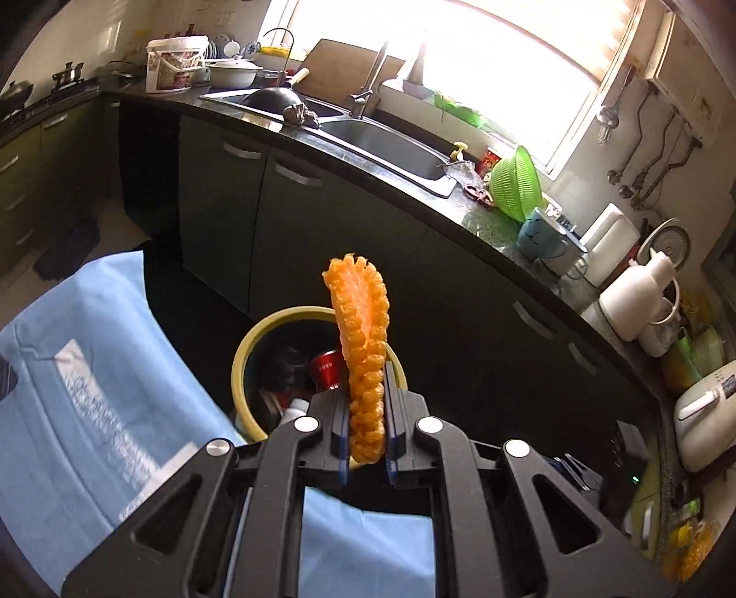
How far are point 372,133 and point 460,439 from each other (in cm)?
97.0

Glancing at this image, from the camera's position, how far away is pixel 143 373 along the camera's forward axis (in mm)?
210

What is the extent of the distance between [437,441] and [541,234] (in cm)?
55.3

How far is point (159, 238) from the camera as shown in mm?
1026

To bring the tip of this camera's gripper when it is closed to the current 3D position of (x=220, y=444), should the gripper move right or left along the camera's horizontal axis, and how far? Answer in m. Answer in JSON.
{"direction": "left", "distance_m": 0.040}

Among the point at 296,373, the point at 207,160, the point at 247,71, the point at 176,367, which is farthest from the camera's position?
the point at 247,71

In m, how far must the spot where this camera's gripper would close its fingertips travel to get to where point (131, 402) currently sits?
0.240

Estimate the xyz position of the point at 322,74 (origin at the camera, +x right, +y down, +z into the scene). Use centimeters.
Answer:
(-16.5, -87.6, 82.3)

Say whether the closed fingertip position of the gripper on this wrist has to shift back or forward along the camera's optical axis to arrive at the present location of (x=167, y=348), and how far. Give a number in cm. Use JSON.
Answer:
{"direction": "forward", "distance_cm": 12.6}

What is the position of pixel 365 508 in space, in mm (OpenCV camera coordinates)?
(1, 675, 742)

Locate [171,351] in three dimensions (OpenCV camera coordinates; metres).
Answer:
(-0.219, 0.057, 0.264)

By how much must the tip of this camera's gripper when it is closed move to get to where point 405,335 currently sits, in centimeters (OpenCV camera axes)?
(10.3, 5.0, 58.4)

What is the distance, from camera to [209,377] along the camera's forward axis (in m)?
0.844

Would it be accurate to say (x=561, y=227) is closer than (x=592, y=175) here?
Yes

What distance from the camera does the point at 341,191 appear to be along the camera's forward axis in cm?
55.0

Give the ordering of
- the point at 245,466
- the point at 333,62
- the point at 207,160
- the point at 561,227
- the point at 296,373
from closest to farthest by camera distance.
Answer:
the point at 245,466
the point at 296,373
the point at 561,227
the point at 207,160
the point at 333,62

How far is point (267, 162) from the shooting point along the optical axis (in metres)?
0.575

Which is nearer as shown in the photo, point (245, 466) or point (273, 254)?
point (245, 466)

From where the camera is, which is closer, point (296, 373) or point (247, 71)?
point (296, 373)

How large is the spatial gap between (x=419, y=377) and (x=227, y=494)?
0.786 metres

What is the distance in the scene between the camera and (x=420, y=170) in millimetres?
818

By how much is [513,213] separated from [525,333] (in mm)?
288

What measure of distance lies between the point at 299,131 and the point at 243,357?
50.7 centimetres

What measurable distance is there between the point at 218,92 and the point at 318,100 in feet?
1.237

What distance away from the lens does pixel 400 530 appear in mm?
233

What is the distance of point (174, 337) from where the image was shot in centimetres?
87.0

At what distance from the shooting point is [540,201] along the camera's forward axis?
0.648 meters
